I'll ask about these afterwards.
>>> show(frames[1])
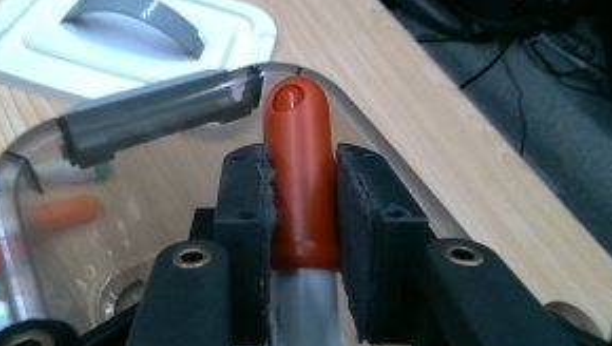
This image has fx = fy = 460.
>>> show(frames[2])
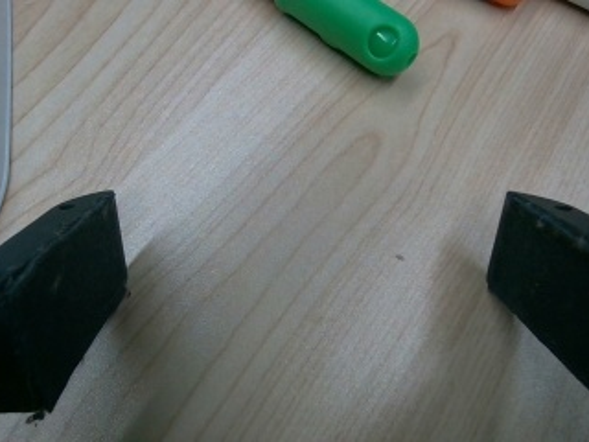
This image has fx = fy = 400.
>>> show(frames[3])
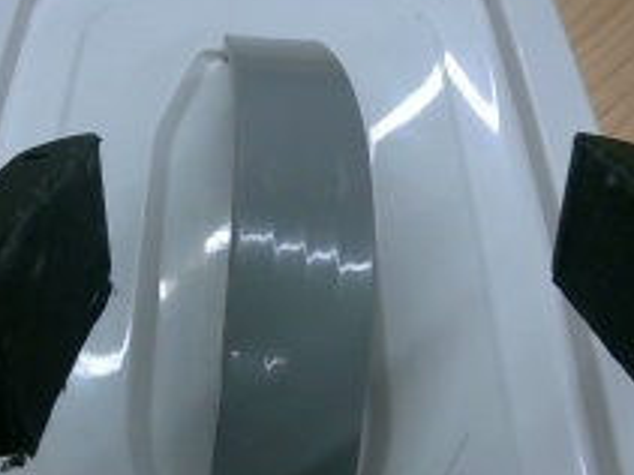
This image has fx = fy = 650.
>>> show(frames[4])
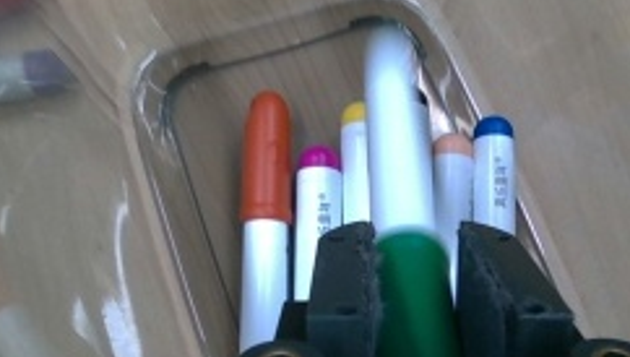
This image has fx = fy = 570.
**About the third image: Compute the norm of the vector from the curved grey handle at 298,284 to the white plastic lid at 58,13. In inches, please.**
Straight line: 5.0 inches.

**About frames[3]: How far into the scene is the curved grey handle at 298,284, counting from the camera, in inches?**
The curved grey handle at 298,284 sits about 4.0 inches away.

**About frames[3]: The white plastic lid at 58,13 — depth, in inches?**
It's 7.1 inches away.

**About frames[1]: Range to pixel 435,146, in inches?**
Its depth is about 16.3 inches.

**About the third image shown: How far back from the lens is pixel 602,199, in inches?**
It's about 3.7 inches away.

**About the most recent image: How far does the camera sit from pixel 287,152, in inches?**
It's about 7.7 inches away.

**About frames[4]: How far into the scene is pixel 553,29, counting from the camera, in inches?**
Somewhere near 9.2 inches.

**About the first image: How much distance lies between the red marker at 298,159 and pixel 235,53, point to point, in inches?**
Estimated: 13.2 inches.

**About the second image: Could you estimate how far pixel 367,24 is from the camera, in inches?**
Pixel 367,24 sits about 4.4 inches away.

